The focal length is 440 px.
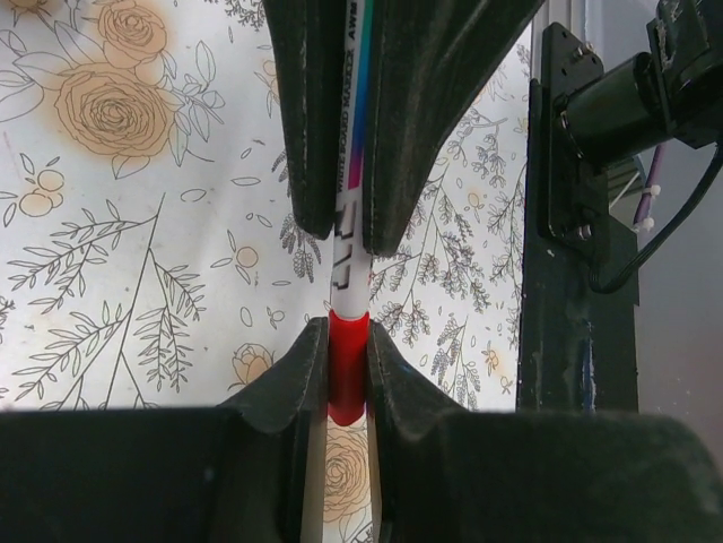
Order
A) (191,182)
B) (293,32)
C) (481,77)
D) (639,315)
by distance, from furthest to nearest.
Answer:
(639,315)
(191,182)
(481,77)
(293,32)

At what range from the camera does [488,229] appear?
27.2 cm

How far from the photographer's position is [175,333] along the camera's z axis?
16.8 cm

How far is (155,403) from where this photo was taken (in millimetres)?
159

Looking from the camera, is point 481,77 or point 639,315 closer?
point 481,77

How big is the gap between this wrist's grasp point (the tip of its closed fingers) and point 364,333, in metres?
0.030

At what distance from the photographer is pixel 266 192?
20.1 cm

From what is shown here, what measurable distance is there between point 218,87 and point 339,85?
0.457 feet

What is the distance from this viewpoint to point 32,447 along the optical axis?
3.2 centimetres

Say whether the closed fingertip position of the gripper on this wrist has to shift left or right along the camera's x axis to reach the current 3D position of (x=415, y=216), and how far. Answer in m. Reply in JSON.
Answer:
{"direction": "right", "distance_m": 0.036}

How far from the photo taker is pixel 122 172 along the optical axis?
6.75 inches

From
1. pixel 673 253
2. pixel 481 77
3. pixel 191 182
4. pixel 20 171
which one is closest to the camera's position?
pixel 481 77

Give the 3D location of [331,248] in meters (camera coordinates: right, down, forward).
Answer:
(-0.010, -0.013, 0.212)

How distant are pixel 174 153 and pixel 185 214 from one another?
2.7 centimetres

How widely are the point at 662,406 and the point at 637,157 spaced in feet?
0.691

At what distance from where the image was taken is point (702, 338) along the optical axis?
381 millimetres

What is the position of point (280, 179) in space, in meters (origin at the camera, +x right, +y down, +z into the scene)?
(-0.033, -0.045, 0.206)

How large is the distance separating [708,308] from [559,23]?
28.7 centimetres

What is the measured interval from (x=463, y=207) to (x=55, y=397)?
219mm

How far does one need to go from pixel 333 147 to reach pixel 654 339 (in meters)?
0.354

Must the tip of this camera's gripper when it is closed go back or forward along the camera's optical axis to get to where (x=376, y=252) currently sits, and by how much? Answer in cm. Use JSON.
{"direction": "back", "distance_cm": 5.3}

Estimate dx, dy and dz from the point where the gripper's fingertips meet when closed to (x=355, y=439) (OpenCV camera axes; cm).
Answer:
(0.3, 5.4, 4.6)

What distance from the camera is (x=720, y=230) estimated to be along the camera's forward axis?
453mm

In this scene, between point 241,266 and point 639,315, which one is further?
point 639,315

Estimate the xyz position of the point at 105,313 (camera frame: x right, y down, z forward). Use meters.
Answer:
(-0.089, 0.014, 0.158)

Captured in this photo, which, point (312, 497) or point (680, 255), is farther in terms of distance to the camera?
point (680, 255)

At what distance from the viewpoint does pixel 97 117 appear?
171 millimetres
